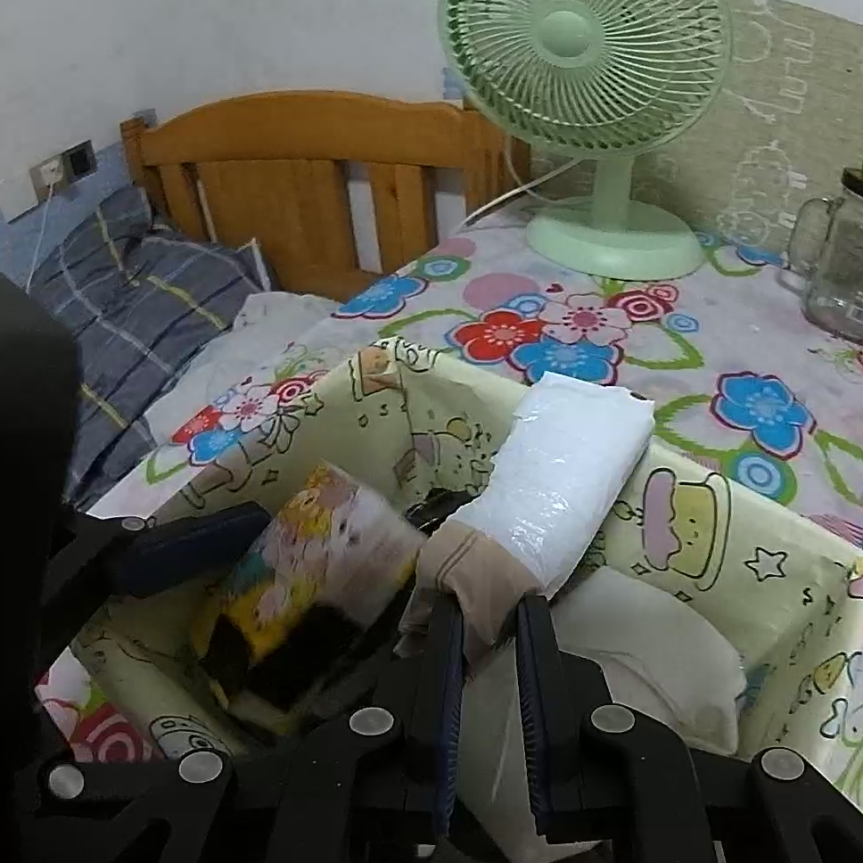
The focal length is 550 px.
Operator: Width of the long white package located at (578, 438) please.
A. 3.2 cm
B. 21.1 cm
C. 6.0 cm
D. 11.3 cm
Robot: A
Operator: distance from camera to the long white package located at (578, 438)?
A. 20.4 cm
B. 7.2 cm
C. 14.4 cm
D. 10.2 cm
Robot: C
